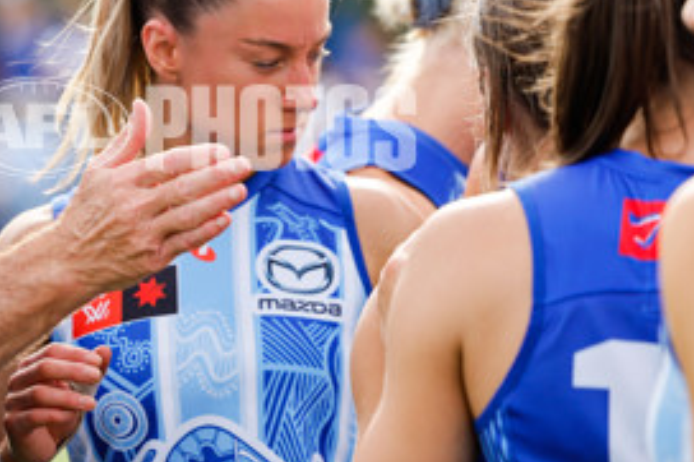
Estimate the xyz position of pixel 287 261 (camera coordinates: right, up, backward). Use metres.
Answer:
(-0.12, -0.06, -3.44)

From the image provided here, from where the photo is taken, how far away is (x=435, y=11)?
420 centimetres

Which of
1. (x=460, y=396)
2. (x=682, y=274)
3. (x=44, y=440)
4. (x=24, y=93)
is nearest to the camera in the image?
(x=682, y=274)

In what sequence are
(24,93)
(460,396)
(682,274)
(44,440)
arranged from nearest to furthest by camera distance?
(682,274), (460,396), (44,440), (24,93)

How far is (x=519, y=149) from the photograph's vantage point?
2941 mm

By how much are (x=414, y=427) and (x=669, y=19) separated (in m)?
0.68

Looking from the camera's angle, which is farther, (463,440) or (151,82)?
(151,82)

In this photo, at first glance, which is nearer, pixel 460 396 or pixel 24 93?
pixel 460 396

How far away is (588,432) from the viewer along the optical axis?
96.8 inches

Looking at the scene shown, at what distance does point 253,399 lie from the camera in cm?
334

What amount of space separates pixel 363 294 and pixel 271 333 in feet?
0.67

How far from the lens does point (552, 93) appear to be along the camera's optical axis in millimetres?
2628

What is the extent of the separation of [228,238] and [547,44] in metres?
0.91

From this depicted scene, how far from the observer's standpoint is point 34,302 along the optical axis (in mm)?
2816

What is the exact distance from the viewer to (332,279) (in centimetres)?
345

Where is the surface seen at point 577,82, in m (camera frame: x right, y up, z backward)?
(0.33, 0.21, -2.57)

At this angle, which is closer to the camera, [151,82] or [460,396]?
[460,396]

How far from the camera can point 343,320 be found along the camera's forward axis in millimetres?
3420

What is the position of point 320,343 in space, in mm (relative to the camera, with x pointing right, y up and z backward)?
(-52, -213, -3398)

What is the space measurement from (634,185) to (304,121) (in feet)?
4.05

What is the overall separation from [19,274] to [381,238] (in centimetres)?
94

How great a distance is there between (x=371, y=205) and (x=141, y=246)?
0.81m

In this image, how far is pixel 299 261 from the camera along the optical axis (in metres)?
3.45
